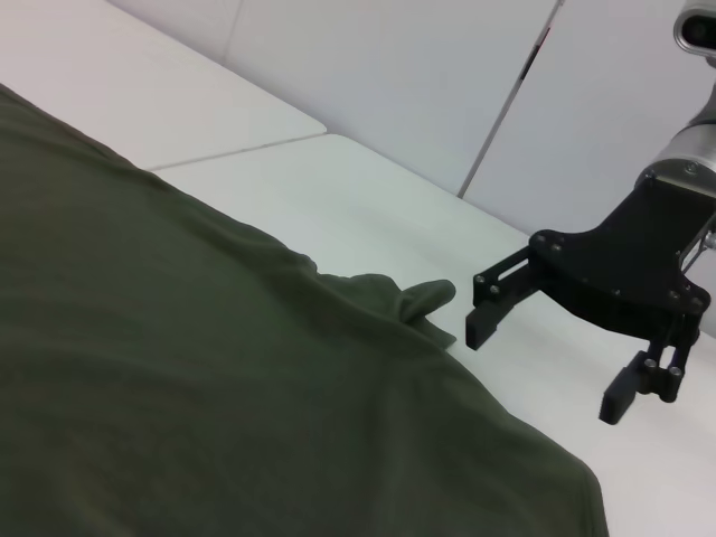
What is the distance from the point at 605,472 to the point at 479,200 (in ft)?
1.516

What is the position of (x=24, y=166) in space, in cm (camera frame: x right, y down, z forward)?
(-23.8, -7.8, 50.2)

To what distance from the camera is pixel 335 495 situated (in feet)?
1.148

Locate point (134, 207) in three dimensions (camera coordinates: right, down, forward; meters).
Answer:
(-0.161, -0.049, 0.512)

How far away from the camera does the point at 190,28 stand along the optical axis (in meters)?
0.966

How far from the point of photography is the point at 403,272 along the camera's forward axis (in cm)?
61.5

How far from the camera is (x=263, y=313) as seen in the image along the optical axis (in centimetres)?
46.2

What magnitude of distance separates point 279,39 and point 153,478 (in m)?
0.732

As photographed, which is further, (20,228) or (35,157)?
(35,157)

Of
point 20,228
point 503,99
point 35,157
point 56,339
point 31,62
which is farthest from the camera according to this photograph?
point 503,99

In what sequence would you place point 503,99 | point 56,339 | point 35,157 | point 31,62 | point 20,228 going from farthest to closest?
1. point 503,99
2. point 31,62
3. point 35,157
4. point 20,228
5. point 56,339

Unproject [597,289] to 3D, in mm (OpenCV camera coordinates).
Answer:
(125, 8, 347)

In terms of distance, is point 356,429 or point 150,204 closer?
point 356,429

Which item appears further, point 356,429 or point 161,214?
point 161,214

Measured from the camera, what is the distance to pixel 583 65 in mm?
770

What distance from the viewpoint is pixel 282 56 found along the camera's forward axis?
92.6 centimetres

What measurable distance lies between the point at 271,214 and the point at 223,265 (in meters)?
0.129

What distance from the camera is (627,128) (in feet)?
2.530

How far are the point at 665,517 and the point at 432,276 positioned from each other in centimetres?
27.4

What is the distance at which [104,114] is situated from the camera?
64.9 centimetres

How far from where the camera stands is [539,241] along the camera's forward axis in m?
0.372

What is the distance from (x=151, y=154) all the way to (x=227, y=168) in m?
0.076

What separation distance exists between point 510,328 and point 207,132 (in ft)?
1.208
